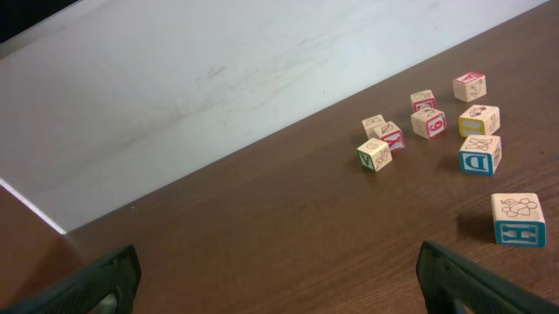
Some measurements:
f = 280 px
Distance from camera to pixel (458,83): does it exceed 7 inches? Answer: Yes
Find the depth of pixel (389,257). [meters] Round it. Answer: 0.27 meters or so.
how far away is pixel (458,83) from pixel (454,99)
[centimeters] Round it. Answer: 3 centimeters
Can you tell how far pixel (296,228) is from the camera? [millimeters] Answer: Maybe 359 millimeters.
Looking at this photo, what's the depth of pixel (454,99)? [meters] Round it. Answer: The camera is 0.44 meters from pixel (454,99).
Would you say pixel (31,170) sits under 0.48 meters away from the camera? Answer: No
